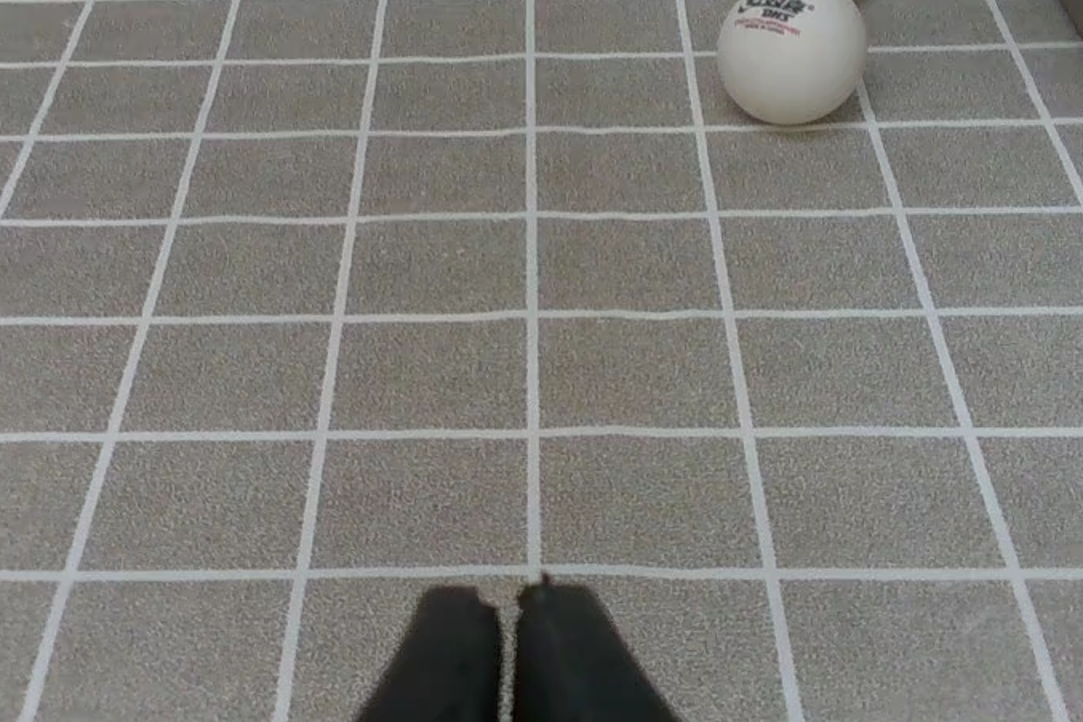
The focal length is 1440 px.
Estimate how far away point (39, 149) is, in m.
0.40
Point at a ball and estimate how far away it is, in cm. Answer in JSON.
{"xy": [792, 39], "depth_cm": 40.2}
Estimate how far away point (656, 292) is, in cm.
35.9
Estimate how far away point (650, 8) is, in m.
0.46
